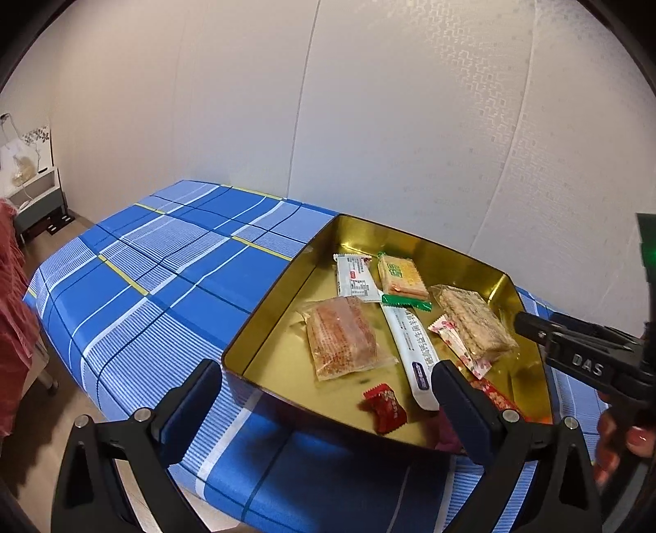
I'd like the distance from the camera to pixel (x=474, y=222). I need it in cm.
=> 40.6 centimeters, roughly.
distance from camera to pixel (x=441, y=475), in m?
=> The camera is 0.142 meters from pixel (x=441, y=475).
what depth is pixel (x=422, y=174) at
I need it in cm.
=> 40.1 centimeters.
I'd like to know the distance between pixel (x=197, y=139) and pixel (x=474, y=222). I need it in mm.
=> Just about 666 millimeters.
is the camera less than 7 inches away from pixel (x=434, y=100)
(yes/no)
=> no
